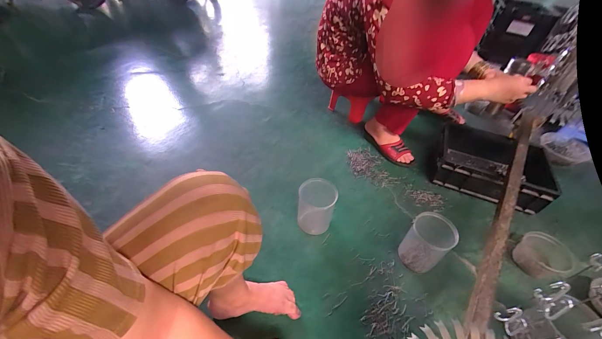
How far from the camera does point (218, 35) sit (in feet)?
6.076

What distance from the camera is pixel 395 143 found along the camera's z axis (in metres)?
1.018

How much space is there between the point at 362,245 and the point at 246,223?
488 mm

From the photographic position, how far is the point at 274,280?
0.688 meters

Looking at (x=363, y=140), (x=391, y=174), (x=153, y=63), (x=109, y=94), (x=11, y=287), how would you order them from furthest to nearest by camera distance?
1. (x=153, y=63)
2. (x=109, y=94)
3. (x=363, y=140)
4. (x=391, y=174)
5. (x=11, y=287)

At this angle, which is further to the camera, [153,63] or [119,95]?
[153,63]

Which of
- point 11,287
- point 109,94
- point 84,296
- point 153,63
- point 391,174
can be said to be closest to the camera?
point 11,287

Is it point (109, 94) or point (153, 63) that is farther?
point (153, 63)

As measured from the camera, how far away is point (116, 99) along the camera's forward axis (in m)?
1.173

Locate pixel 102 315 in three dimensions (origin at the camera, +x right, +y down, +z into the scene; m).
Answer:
(-0.154, 0.113, 0.209)

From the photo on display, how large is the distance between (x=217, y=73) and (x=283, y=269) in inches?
43.42

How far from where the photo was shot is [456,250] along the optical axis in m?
0.764

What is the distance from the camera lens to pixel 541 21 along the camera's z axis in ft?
4.266

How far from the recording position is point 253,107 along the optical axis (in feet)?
3.956

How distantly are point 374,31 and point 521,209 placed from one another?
0.738 m

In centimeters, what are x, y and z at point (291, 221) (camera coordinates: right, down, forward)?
(-2.8, 15.6, 81.0)

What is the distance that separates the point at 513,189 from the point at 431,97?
33.0 centimetres

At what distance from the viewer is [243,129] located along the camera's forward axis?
1.127 m

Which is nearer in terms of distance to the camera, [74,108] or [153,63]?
[74,108]

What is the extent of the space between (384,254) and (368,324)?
0.189m

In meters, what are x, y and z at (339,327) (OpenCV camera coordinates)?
(0.088, 0.363, 0.622)

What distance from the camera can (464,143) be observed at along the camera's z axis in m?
1.044

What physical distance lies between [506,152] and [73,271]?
1214 mm
